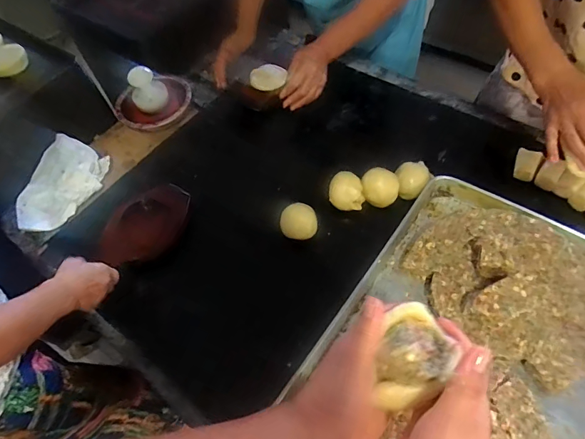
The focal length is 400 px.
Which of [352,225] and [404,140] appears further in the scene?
[404,140]

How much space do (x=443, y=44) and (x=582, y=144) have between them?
180.9 cm

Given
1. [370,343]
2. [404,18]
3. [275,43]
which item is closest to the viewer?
[370,343]

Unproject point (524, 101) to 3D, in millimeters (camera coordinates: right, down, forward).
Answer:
(526, -268, 899)

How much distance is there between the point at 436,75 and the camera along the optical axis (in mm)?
2339

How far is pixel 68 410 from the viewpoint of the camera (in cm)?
70.1

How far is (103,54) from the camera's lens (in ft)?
4.097

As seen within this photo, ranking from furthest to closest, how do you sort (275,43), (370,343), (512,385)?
(275,43) → (512,385) → (370,343)

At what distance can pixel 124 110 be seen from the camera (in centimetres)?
98.6

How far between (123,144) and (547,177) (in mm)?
962

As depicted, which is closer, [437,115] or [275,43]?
[437,115]

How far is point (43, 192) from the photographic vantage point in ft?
2.994

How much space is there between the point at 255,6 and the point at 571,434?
40.09 inches

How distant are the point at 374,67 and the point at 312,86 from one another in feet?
0.915

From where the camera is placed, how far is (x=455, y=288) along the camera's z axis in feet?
2.161

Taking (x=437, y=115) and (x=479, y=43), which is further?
(x=479, y=43)

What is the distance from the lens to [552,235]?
676 mm

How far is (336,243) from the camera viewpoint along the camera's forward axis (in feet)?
2.648

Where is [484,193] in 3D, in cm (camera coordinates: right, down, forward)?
(37.2, -5.1, 76.8)

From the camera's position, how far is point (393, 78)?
1047mm

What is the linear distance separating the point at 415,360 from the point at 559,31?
726mm

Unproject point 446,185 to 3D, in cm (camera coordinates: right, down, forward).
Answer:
(30.9, -6.8, 79.3)

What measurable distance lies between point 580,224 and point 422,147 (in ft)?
1.150
